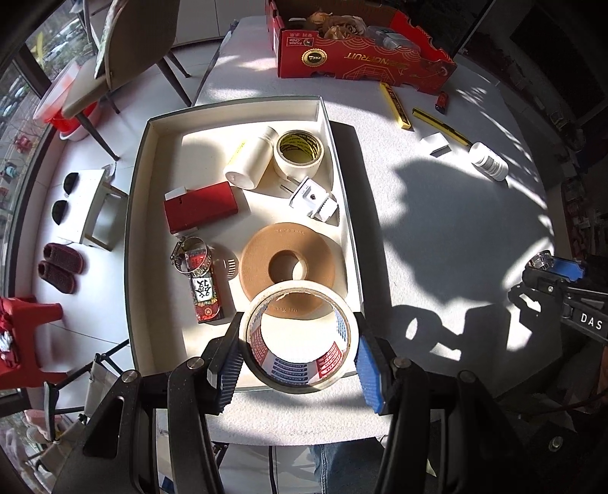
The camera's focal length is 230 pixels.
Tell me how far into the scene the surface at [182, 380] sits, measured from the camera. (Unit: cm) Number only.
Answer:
6.5
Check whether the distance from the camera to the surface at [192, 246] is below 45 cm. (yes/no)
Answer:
Yes
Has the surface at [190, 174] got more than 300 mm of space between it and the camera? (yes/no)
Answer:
No
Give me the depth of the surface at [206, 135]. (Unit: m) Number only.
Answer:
0.233
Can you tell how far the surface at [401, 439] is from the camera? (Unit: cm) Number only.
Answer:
4.3
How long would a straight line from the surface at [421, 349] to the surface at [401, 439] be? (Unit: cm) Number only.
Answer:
21.5
